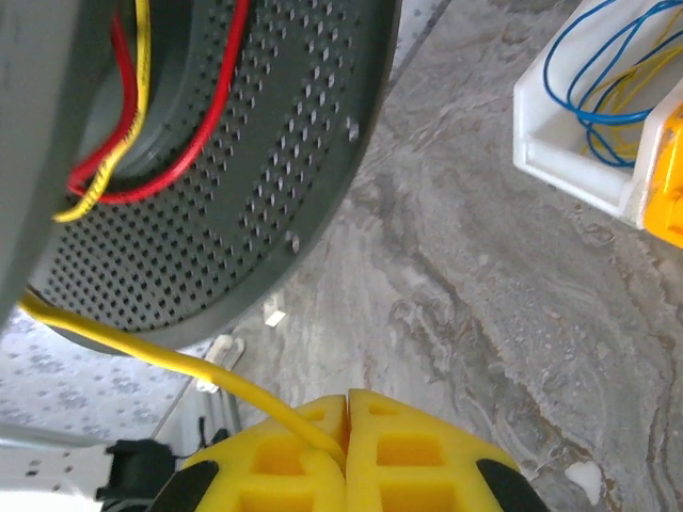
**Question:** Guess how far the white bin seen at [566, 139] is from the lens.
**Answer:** Around 0.317 meters.

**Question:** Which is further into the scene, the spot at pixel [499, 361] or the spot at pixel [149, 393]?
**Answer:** The spot at pixel [149, 393].

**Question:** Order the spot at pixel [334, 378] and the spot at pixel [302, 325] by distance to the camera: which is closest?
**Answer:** The spot at pixel [334, 378].

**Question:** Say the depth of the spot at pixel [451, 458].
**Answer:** Around 0.064 meters.

